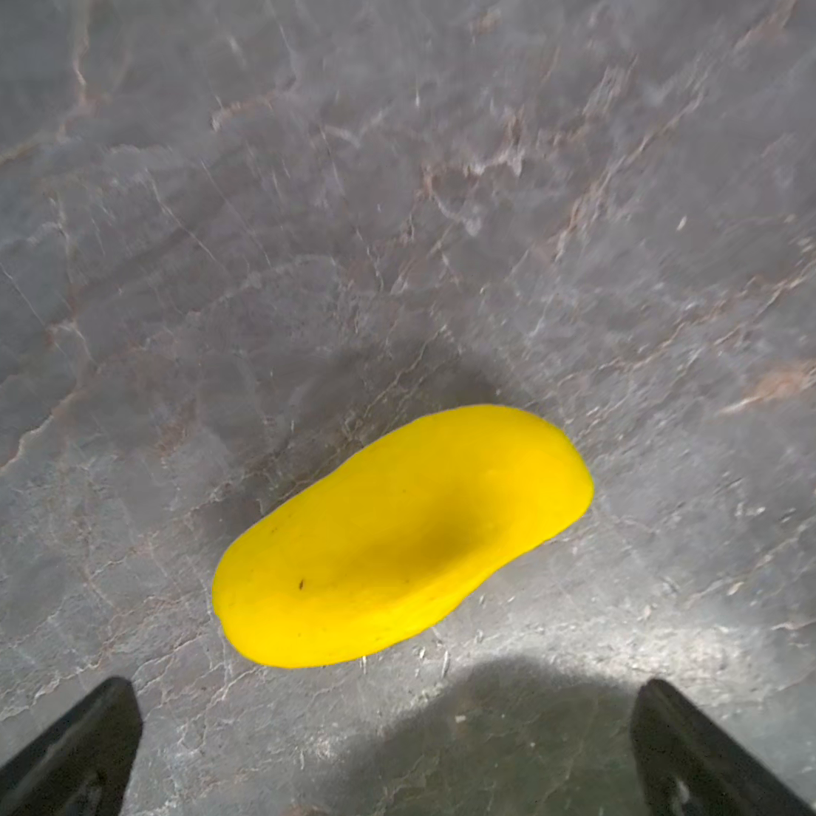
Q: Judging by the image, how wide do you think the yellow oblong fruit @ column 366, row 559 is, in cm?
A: Maybe 5.2 cm.
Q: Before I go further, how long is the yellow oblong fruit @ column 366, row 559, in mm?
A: 116 mm, roughly.
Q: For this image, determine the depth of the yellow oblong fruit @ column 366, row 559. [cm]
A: 14.1 cm, roughly.
